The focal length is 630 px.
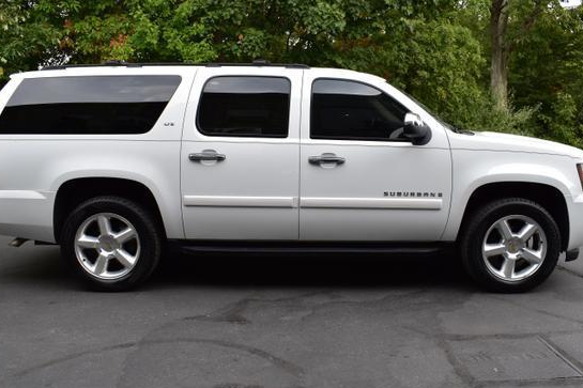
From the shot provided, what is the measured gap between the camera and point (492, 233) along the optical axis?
5380 mm

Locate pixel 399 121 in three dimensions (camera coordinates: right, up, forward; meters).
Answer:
(0.92, 0.62, 5.31)

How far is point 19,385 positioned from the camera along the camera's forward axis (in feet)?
11.6

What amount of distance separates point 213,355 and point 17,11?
33.7 feet

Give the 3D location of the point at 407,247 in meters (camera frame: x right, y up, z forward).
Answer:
(0.99, -0.46, 5.34)

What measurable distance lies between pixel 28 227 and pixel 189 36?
6.72m

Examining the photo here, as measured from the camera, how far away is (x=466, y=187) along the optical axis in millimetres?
5222

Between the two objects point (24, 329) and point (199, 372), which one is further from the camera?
point (24, 329)

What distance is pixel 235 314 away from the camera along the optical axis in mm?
4794

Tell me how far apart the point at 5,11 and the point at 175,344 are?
9903mm

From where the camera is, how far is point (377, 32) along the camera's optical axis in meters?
11.9

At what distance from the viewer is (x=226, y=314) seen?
15.7ft

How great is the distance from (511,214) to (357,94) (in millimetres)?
1654

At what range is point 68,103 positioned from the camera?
5.35 m

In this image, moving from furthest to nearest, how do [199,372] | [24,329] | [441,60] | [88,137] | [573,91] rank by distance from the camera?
[573,91], [441,60], [88,137], [24,329], [199,372]

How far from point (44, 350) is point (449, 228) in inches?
128

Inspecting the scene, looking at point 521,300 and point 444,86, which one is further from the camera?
point 444,86

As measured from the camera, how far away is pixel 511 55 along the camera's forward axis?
2215 centimetres

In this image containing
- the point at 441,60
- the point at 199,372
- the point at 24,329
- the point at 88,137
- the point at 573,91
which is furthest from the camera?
the point at 573,91

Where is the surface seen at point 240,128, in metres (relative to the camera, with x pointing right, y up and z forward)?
(-0.43, 0.55, 5.27)

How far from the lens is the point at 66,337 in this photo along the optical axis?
170 inches

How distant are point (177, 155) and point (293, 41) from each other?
314 inches

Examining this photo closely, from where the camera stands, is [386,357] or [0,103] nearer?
[386,357]
